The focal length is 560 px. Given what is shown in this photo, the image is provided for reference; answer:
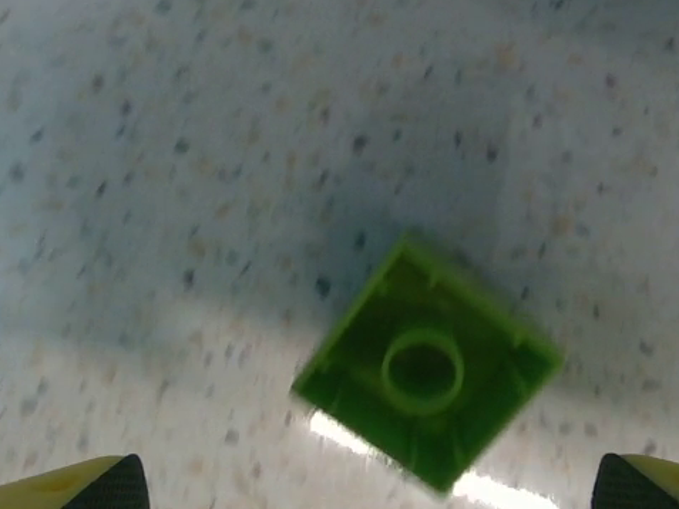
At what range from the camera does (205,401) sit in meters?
0.120

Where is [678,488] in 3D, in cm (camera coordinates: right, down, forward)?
(4.6, 3.2, 7.2)

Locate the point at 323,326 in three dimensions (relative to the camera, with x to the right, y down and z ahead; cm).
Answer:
(-0.3, 1.5, 11.3)

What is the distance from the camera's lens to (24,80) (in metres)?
0.112

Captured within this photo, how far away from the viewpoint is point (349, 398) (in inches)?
3.68

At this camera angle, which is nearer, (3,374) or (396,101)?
(396,101)

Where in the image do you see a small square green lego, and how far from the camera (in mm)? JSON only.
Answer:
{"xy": [426, 364], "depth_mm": 91}

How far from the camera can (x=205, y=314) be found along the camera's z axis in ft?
0.380

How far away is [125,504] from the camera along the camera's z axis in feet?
0.281

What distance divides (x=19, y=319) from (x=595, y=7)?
13.0 centimetres

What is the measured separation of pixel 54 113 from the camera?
113 mm

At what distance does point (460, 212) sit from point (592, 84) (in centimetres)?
3.2

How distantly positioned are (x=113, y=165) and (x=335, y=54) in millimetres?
49

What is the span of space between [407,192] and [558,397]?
0.051 metres

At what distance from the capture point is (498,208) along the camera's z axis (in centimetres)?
10.3

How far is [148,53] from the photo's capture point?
108mm

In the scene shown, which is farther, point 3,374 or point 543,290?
point 3,374
